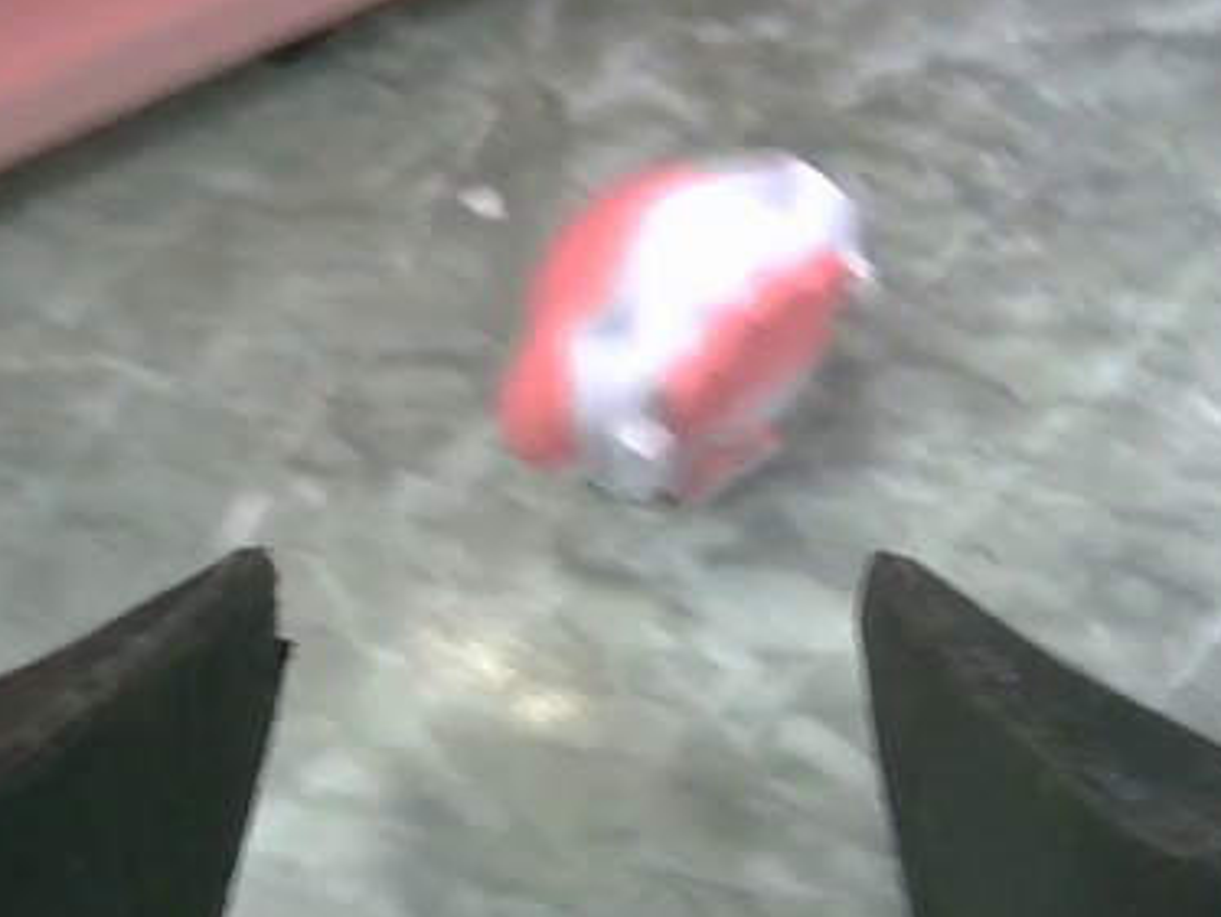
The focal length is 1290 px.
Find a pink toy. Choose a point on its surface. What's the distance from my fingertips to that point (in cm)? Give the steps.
Where the fingertips would meet: pixel (566, 586), depth: about 14.9 cm
Pink toy: pixel (693, 295), depth: about 15.9 cm
Ahead = object depth - fingertip depth = 15.9 - 14.9 = 1.0 cm
Right of the fingertips: about 1.5 cm
Down from the fingertips: about -3.5 cm
Distance = sqrt(ahead^2 + right^2 + down^2) = sqrt(1.0^2 + 1.5^2 + (-3.5)^2) = 3.9 cm
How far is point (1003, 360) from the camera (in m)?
0.217
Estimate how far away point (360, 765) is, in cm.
19.6
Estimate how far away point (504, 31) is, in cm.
24.9
